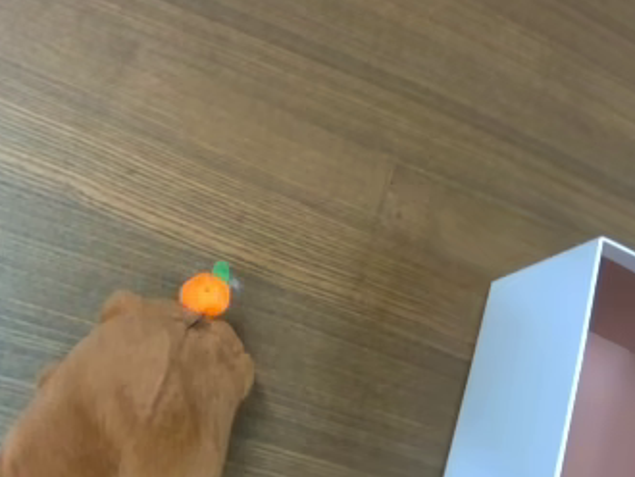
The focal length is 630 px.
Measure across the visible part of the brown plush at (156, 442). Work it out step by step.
Physical size ≈ 7.9 cm
Edges: (39, 380), (221, 476)
Size in pixels = √((221 - 39)² + (476 - 380)²) = 206 px
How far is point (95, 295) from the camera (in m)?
0.308
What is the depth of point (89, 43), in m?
0.337
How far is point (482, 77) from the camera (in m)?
0.419
